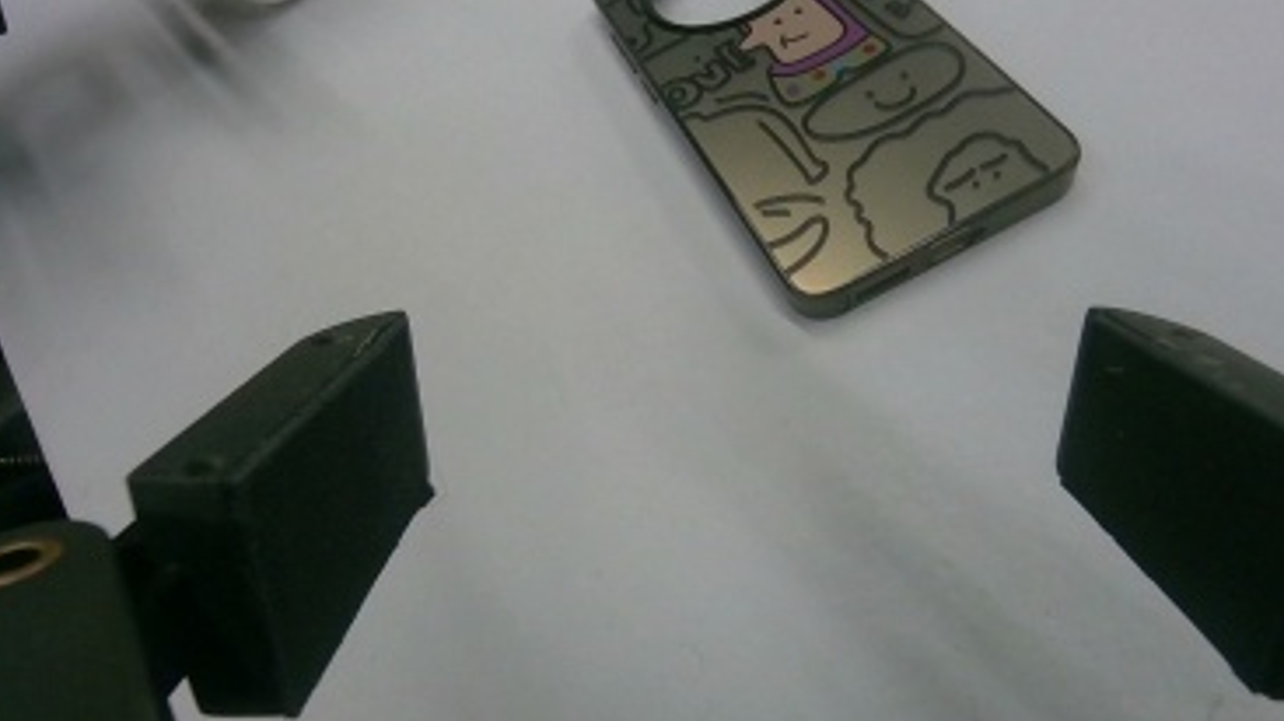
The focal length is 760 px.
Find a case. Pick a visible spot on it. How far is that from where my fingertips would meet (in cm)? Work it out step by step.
Where the fingertips would meet: pixel (747, 422), depth ≈ 11.2 cm
Case: pixel (834, 113), depth ≈ 20.2 cm
Ahead = object depth - fingertip depth = 20.2 - 11.2 = 9.0 cm
Right of the fingertips ≈ 3.1 cm
Down from the fingertips ≈ -7.6 cm
Total distance = √(ahead² + right² + down²) = √(9.0² + 3.1² + (-7.6)²) = 12.2 cm
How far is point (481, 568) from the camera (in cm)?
17.6
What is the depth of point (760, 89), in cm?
21.4
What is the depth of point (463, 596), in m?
0.174
